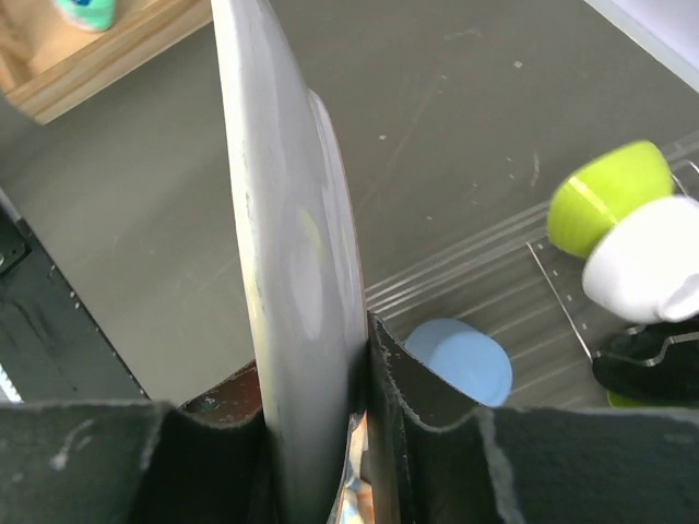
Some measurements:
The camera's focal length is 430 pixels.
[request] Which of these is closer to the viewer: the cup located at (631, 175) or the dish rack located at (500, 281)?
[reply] The cup is the nearer one.
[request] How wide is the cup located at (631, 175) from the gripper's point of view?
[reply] Approximately 51 millimeters.
